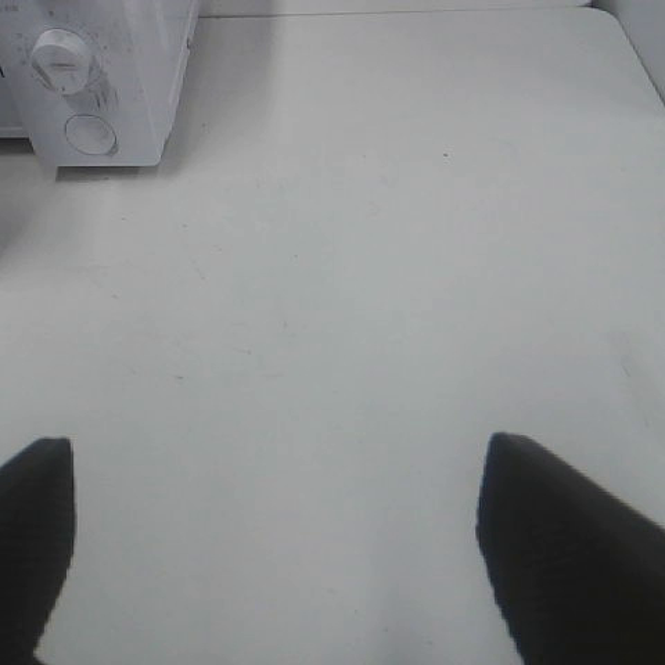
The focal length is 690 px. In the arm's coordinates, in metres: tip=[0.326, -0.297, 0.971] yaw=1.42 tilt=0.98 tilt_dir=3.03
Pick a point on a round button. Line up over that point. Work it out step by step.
Round button: at (90, 135)
Spot straight below the gripper: below the image
Gap right in the image ~ -0.139 m
Gap up in the image ~ 0.348 m
Image right, in the arm's axes = (cos(yaw), sin(yaw)) = (cos(1.42), sin(1.42)) = (0.150, 0.989)
Image up, in the arm's axes = (-sin(yaw), cos(yaw)) = (-0.989, 0.150)
Move = gap right * image right + gap up * image up = -0.139 * (0.150, 0.989) + 0.348 * (-0.989, 0.150) = (-0.365, -0.085) m
Target = tip + move = (0.326, -0.297) + (-0.365, -0.085) = (-0.039, -0.382) m
Distance to move = sqrt((-0.365)**2 + (-0.085)**2) = 0.375 m
Already lined up (within 0.02 m)? 0.375 >= 0.02, so no
